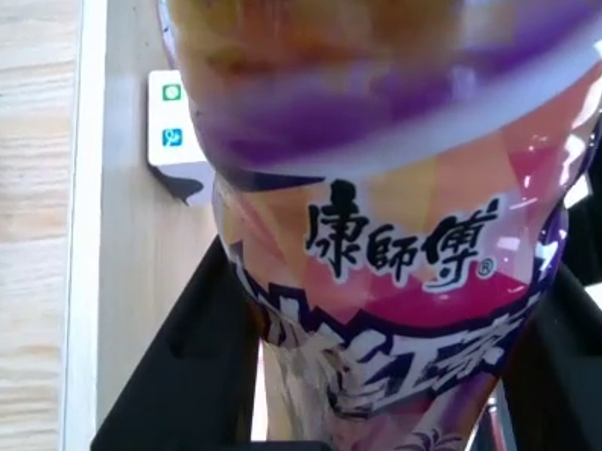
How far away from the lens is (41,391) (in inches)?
11.01

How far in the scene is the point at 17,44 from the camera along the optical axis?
1.163ft

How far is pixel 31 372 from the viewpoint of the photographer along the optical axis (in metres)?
0.282

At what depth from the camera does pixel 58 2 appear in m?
0.362

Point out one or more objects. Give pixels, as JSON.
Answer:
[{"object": "bottle", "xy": [402, 122]}]
